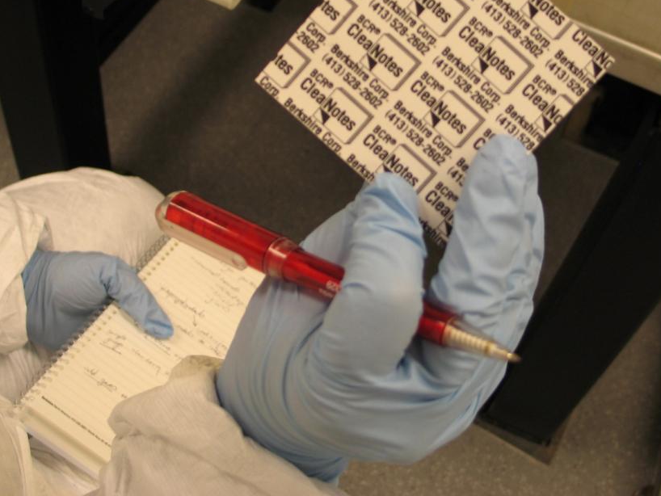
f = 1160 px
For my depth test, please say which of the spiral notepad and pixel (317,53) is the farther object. The spiral notepad.
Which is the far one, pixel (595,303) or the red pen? Pixel (595,303).
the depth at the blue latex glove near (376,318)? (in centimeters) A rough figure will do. Roughly 41 cm.
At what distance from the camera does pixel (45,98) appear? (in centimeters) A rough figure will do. Roughly 70 cm.
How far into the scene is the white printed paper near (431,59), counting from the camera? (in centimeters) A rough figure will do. Roughly 46 cm.
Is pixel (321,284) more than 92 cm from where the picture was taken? No.
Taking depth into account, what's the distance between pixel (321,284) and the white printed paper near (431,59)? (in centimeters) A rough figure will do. Roughly 10 cm.
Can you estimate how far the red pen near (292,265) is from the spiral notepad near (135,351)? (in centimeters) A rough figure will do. Roughly 18 cm.
